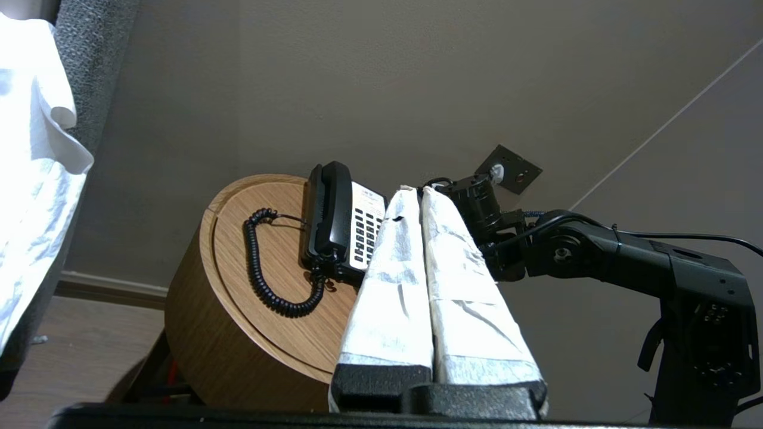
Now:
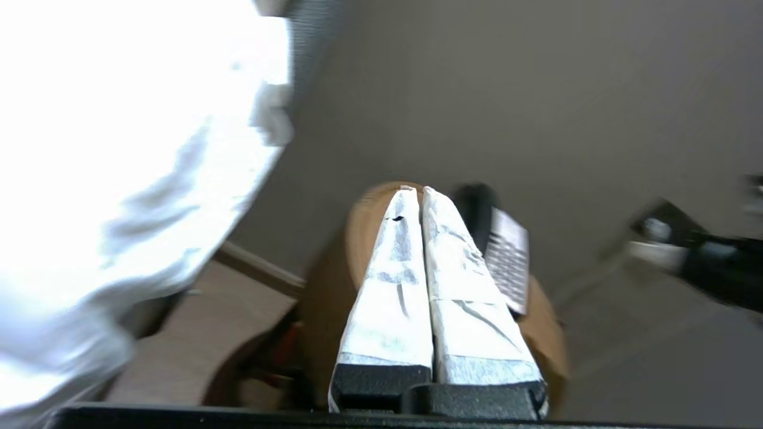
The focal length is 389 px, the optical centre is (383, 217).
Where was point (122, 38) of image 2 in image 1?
out of view
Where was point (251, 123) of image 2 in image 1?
[34, 155]
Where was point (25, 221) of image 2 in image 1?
out of view
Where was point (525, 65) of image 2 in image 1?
[349, 38]
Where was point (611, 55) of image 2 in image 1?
[424, 21]
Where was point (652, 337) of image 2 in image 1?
hidden
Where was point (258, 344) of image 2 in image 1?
[139, 371]
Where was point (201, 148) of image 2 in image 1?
out of view
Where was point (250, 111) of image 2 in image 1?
[25, 141]
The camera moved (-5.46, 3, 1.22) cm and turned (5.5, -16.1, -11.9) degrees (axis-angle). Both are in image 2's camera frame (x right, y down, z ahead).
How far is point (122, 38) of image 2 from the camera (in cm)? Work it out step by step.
Same point in image 1: out of view, so can't triangulate
Estimated depth: about 34.3 cm
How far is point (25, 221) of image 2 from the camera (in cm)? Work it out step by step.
Same point in image 1: out of view, so can't triangulate
Estimated depth: about 25.3 cm
